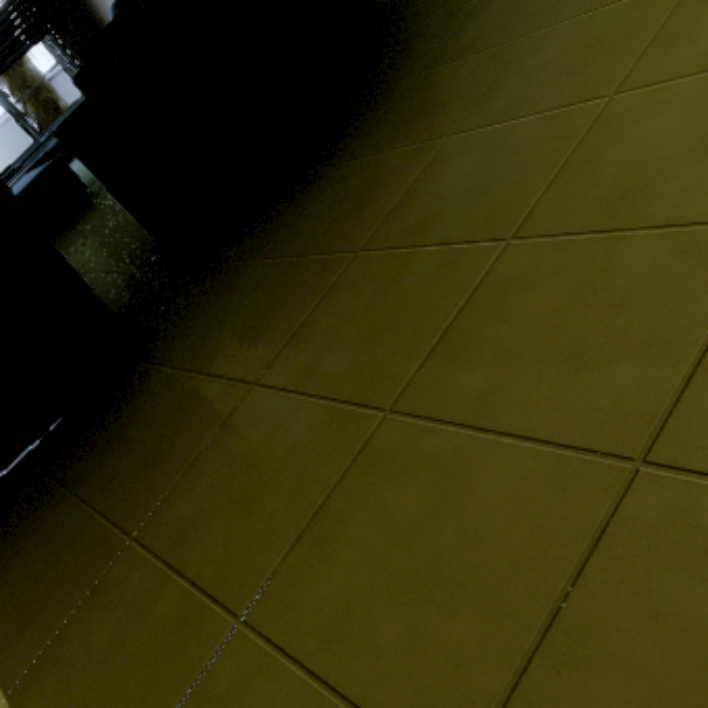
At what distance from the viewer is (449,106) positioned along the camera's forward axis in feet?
7.59

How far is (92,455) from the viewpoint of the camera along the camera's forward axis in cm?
196

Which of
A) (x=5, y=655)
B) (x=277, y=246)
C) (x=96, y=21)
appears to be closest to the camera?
(x=5, y=655)

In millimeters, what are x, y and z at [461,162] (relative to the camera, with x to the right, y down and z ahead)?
(277, -516, 1974)

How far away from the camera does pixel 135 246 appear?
3.41 metres

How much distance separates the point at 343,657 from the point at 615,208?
1022 mm

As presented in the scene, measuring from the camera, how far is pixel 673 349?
111 centimetres

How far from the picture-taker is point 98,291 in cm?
322

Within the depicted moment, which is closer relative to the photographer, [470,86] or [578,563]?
[578,563]

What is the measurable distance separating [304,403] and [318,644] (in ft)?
2.04

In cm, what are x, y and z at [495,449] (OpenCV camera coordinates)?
(23, 17, 115)

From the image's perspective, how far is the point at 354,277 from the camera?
1.85 metres

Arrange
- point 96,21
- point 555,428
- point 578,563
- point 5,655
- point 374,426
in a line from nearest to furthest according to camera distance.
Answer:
point 578,563, point 555,428, point 374,426, point 5,655, point 96,21

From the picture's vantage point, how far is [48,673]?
1.32m

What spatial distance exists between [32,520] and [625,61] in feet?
6.75

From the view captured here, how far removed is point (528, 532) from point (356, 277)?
1.00 metres

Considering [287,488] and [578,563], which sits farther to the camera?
[287,488]

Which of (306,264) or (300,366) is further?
(306,264)

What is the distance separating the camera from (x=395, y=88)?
276cm

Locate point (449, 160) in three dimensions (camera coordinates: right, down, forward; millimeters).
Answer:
(250, -538, 2028)

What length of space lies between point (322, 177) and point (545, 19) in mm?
851

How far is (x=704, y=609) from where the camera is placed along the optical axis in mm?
807

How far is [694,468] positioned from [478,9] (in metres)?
2.41
